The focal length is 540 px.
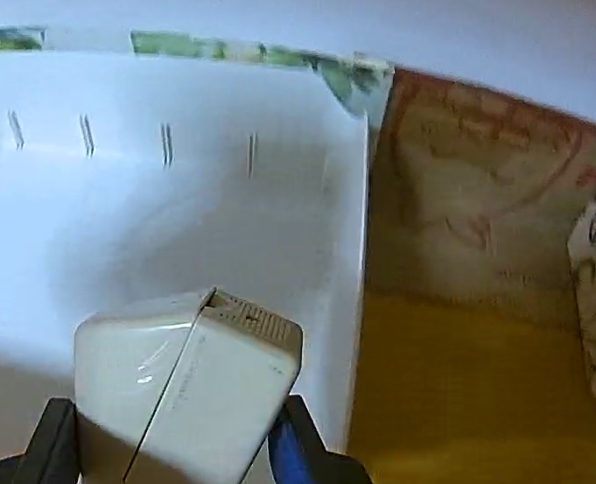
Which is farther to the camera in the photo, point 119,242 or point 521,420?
point 119,242

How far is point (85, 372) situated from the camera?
9.8cm

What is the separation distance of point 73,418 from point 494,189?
0.333 m

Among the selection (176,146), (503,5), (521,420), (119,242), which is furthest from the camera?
(176,146)

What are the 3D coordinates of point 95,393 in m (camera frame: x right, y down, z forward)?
(-0.039, 0.030, 0.098)

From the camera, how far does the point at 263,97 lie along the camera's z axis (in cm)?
32.1

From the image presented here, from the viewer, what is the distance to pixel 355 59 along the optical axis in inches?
11.75

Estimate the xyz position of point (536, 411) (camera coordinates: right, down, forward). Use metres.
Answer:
(0.147, 0.097, 0.291)

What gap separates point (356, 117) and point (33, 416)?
25.2 centimetres

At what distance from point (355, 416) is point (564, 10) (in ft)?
0.822

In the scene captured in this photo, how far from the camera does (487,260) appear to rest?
0.353 m

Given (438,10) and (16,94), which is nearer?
(438,10)

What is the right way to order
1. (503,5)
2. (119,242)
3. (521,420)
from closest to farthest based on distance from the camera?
(503,5)
(521,420)
(119,242)

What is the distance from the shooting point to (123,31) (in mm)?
299

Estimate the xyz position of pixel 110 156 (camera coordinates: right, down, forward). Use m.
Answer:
(-0.131, -0.062, 0.365)

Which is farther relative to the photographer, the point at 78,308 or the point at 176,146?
the point at 176,146

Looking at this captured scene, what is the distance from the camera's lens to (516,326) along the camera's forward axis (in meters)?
0.325

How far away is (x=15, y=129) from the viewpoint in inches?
13.91

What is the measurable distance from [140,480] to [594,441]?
0.969ft

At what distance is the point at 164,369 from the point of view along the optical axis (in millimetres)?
95

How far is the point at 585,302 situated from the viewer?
1.072ft

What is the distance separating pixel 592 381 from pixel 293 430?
0.285m

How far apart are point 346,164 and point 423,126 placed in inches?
2.47
